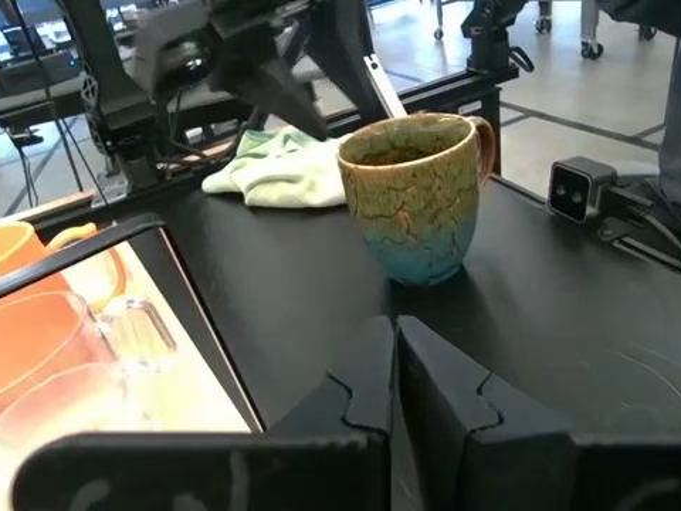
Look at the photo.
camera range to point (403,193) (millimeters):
305
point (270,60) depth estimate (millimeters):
273
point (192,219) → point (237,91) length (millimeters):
307
